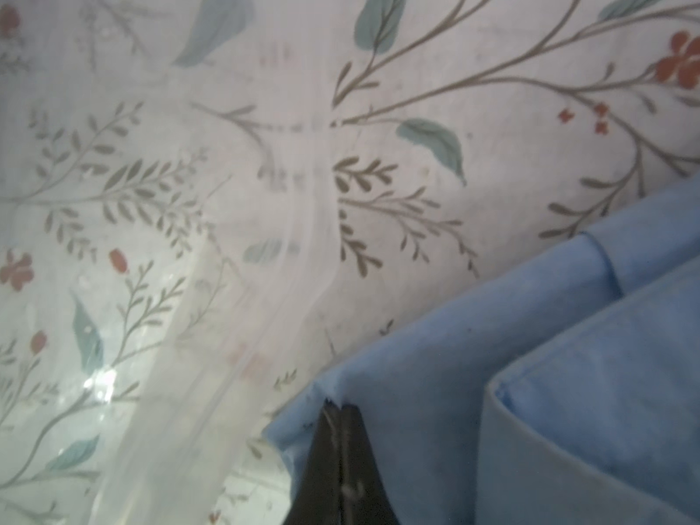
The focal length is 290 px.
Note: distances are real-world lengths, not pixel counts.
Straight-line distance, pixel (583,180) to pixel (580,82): 1.1 inches.
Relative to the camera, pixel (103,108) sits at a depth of 4.3 inches.
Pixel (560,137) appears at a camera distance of 3.7 inches.
